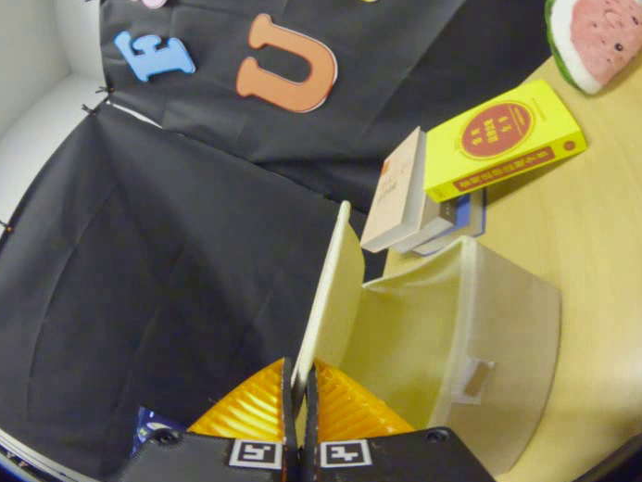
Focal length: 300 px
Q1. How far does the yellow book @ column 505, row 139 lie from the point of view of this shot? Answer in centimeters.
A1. 37 cm.

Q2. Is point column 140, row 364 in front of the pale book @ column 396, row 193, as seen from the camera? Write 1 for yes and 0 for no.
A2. 0

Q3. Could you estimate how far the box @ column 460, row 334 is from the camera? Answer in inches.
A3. 7 in.

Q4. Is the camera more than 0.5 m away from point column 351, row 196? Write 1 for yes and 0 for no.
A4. 1

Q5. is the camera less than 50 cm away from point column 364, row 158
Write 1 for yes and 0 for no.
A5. 0

